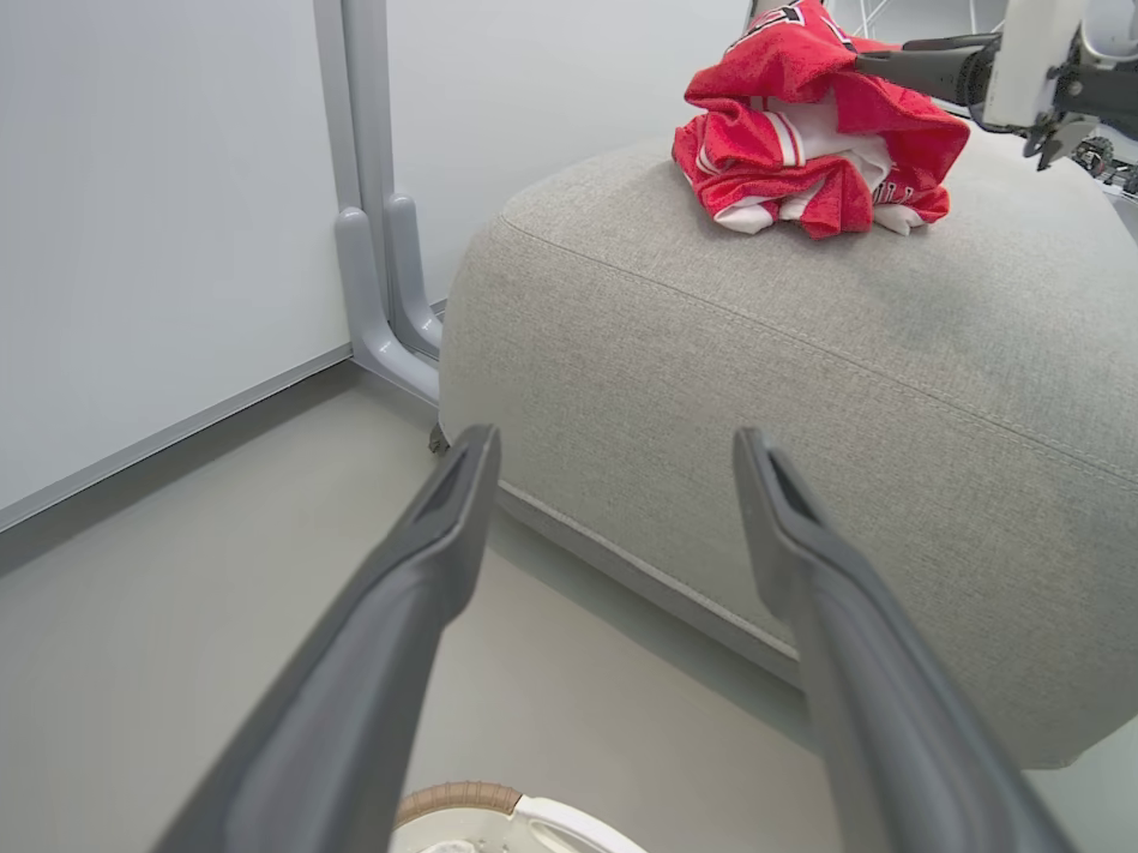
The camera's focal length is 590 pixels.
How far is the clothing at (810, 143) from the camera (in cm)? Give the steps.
Real span ≈ 17.6 cm
Edge pixels: (723, 56), (901, 234)
Span in pixels = √((901 − 723)² + (234 − 56)²) = 252 px
Depth = focal length × real span / span in pixels = 590 × 17.6 / 252 = 41.2 cm
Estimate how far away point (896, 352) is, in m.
0.34
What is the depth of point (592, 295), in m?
0.40
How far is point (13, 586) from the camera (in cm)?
47.1
